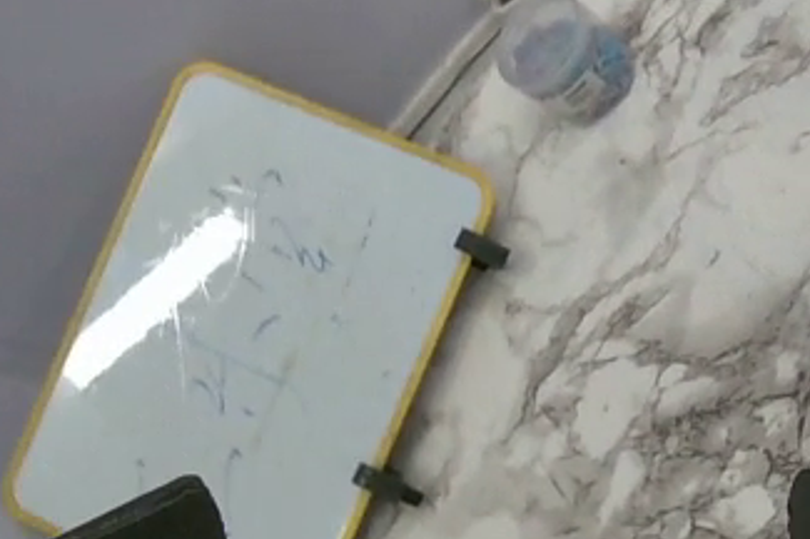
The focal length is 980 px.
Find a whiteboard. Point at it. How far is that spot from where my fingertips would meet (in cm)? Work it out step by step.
Where the fingertips would meet: at (502, 491), depth ~ 14.9 cm
Whiteboard: at (272, 288), depth ~ 57.8 cm
Ahead = object depth - fingertip depth = 57.8 - 14.9 = 42.9 cm
Right of the fingertips ~ -15.7 cm
Down from the fingertips ~ -6.7 cm
Total distance = sqrt(ahead**2 + right**2 + down**2) = sqrt(42.9**2 + (-15.7)**2 + (-6.7)**2) = 46.2 cm
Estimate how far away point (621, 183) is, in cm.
54.6
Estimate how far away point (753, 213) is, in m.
0.49
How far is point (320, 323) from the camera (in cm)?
57.4
